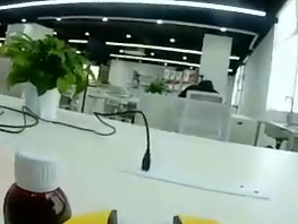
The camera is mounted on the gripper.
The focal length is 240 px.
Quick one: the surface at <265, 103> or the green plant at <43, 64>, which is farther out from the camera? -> surface at <265, 103>
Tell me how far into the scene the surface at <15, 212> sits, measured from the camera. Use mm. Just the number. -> 124
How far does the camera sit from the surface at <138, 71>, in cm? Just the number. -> 519.5
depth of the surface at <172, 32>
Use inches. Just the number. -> 202.1
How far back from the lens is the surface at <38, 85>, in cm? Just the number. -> 78.3
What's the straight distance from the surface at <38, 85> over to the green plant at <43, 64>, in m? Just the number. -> 0.077
